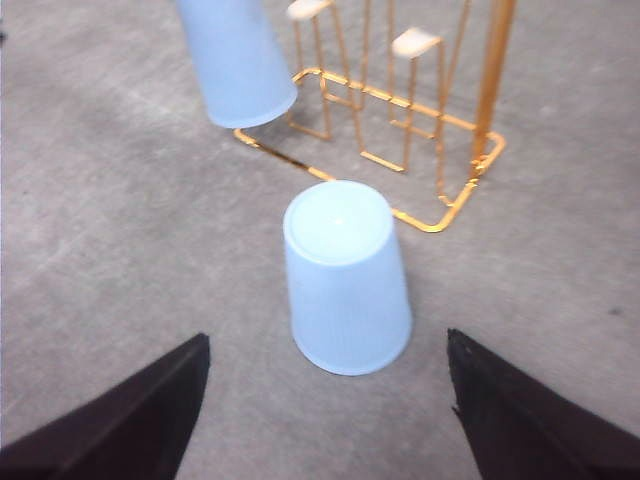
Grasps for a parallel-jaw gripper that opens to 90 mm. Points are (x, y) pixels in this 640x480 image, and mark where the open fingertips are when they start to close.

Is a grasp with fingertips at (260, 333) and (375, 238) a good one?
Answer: No

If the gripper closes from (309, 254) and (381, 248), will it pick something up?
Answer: No

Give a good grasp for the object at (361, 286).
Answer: [[269, 277], [419, 259]]

